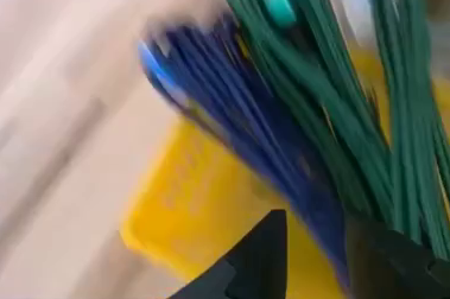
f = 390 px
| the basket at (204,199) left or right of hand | Left. |
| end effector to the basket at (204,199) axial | 7.0 cm. |
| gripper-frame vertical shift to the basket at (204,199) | Down by 2.4 cm. |
